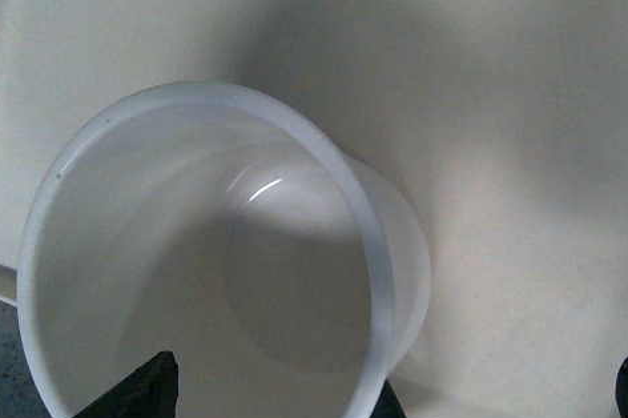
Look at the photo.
- What is the depth gap between the gripper fingertips and the mug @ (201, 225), along the approach direction only, in mm?
- 91 mm
- Looking down from my wrist, is the mug off to my left? Write 1 for yes and 0 for no.
- 1
